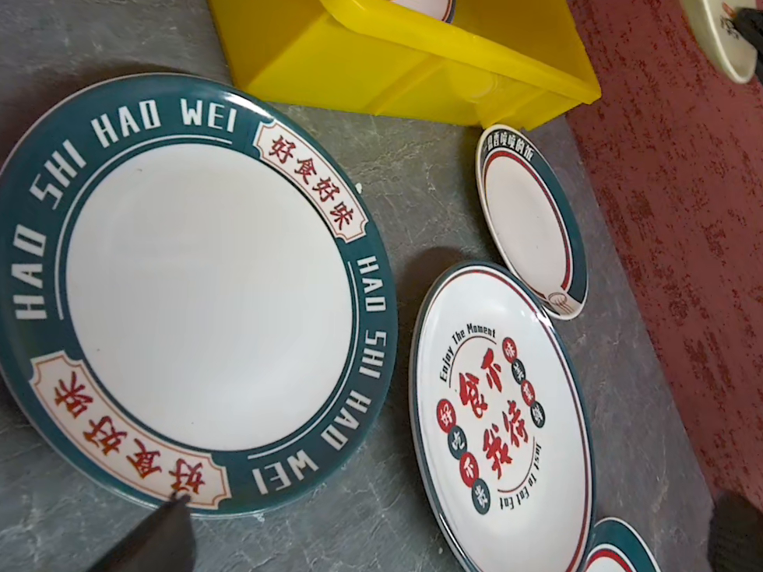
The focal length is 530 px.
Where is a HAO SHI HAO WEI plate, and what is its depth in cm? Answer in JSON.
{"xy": [190, 288], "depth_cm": 22.6}
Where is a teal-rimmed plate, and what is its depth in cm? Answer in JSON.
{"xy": [528, 213], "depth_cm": 51.3}
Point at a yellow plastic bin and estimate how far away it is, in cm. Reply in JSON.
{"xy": [320, 44], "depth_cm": 26.2}
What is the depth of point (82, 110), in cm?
20.5
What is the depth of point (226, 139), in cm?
26.2
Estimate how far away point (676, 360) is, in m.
0.74
